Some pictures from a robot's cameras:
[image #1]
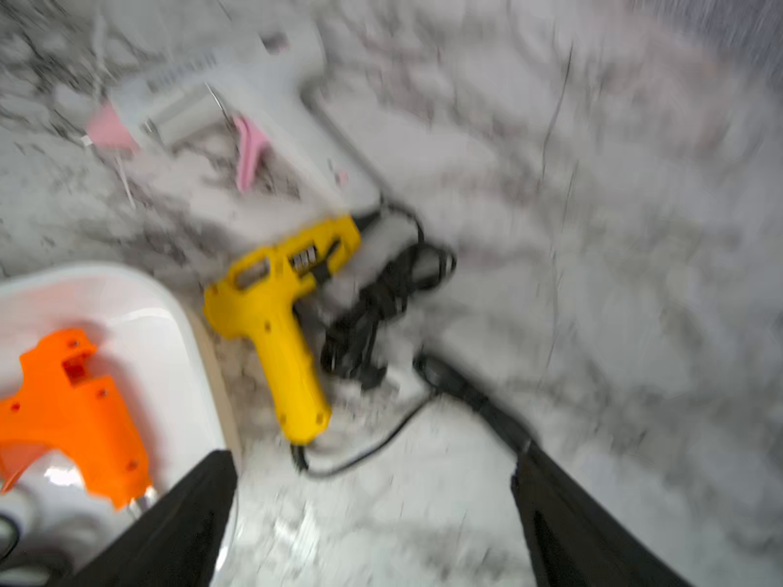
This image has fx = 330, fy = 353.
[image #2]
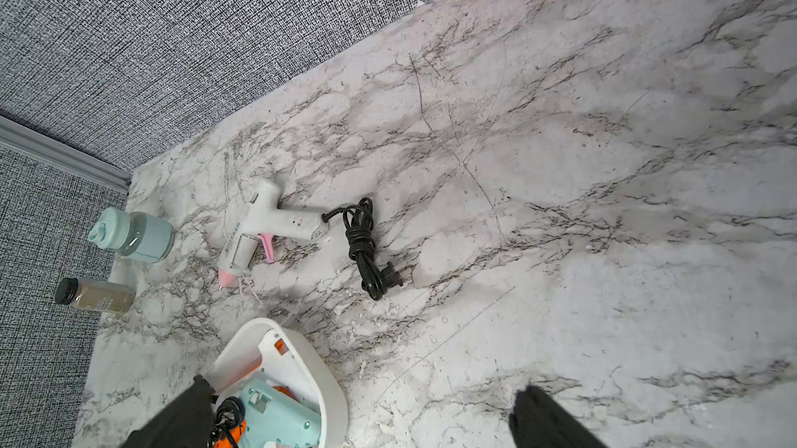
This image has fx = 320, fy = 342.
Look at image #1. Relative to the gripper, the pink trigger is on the left.
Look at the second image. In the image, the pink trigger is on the left.
